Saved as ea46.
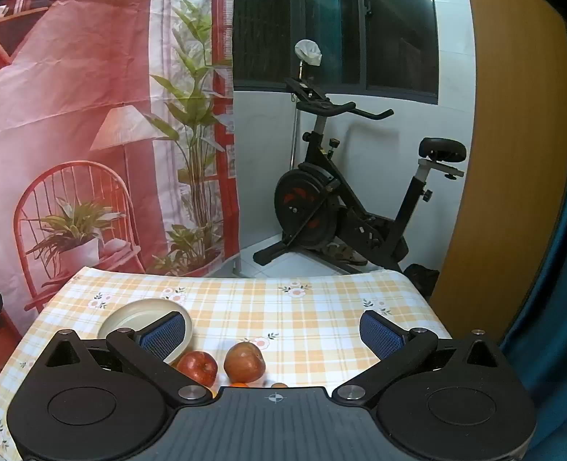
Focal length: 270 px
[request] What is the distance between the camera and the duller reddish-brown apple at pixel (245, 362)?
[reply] 35.6 cm.
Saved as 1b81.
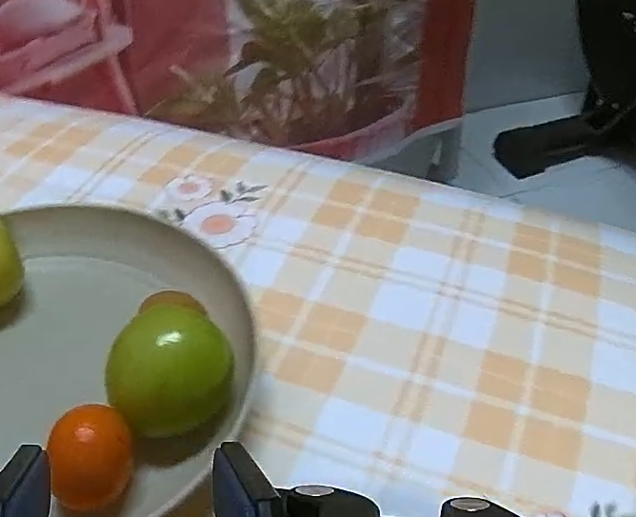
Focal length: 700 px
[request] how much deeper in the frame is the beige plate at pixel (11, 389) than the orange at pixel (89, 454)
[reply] 5.6 cm.
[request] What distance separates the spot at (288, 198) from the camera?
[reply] 39.2 cm.
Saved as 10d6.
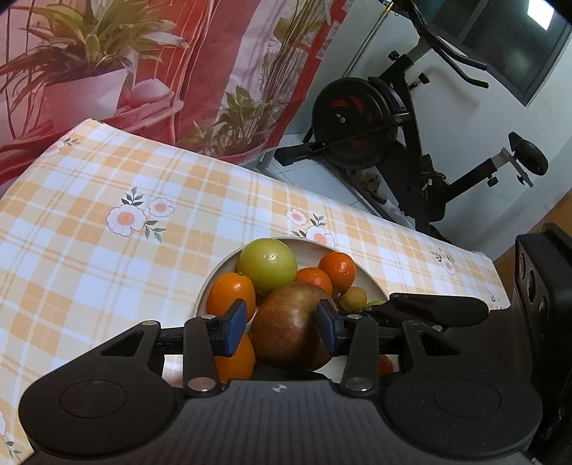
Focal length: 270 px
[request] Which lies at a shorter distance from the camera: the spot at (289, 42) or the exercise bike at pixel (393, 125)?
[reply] The spot at (289, 42).
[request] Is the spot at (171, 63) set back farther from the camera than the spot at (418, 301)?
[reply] Yes.
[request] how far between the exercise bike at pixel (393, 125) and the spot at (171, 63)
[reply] 99.4 cm.
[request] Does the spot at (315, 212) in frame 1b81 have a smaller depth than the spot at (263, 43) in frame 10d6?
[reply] Yes.
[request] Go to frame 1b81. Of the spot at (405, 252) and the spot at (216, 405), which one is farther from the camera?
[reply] The spot at (405, 252).
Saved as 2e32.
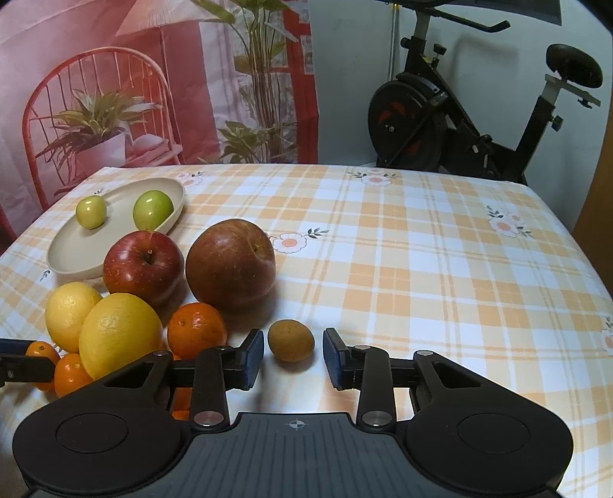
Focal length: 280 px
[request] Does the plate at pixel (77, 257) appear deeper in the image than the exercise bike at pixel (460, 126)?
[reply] No.
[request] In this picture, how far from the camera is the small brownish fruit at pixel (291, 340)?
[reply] 16.2 cm.
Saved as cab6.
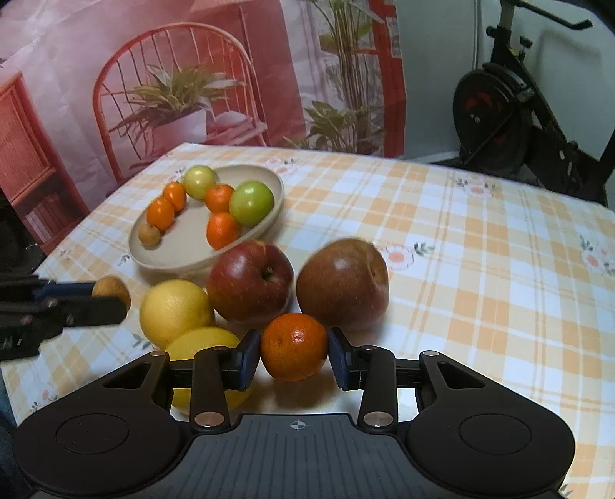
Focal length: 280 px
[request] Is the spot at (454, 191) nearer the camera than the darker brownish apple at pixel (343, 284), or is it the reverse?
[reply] The darker brownish apple at pixel (343, 284).
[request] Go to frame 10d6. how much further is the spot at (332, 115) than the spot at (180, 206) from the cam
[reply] 96.8 cm.
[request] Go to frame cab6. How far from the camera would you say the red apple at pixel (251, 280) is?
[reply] 19.1 cm.
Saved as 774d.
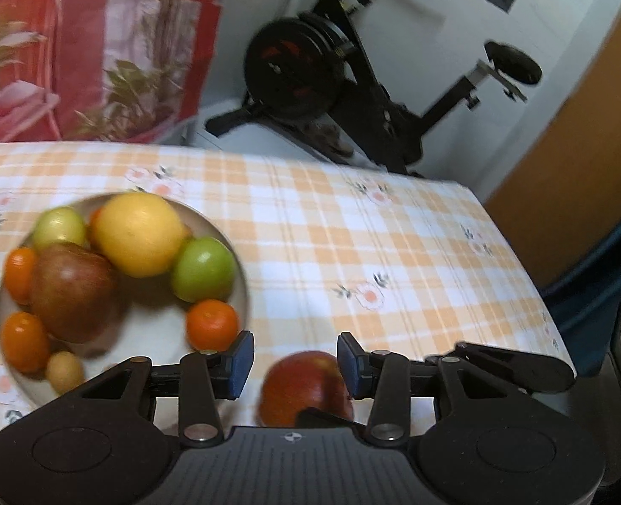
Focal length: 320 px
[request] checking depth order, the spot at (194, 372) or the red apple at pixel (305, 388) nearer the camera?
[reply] The spot at (194, 372).
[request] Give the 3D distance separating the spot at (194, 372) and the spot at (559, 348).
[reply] 52.2 cm.
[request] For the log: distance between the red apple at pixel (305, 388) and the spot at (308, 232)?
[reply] 19.6 cm.
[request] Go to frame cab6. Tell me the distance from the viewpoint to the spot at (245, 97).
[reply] 64.1 cm.
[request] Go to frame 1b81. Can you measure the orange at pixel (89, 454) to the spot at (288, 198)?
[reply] 20.8 cm.
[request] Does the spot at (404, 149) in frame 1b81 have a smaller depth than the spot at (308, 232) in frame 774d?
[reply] No.
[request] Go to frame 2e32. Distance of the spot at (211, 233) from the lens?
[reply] 18.5 cm.
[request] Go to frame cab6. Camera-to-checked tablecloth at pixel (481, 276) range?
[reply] 20.8 cm.
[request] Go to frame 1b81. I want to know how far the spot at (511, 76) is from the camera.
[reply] 145.5 cm.
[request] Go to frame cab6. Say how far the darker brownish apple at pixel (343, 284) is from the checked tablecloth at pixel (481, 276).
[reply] 13.7 cm.
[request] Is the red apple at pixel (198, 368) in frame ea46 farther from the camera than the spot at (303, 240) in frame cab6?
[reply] Yes.
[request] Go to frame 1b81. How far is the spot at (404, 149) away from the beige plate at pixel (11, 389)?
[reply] 82.0 cm.
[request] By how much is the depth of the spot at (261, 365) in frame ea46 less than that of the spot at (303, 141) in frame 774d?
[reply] 101.0 cm.
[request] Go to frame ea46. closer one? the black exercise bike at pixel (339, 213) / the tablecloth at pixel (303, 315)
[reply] The tablecloth.
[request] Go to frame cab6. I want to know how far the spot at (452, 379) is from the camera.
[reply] 7.3 cm.
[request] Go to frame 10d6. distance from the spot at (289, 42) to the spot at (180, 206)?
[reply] 57.0 cm.
